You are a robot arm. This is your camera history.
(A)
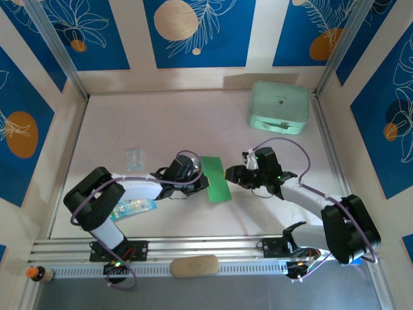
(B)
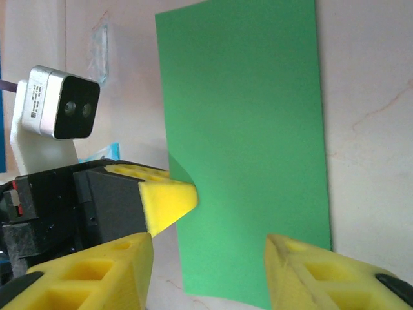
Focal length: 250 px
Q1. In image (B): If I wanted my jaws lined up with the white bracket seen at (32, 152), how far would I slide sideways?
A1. 11.7 cm left.

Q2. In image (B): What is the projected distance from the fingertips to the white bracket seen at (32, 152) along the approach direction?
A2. 8.0 cm.

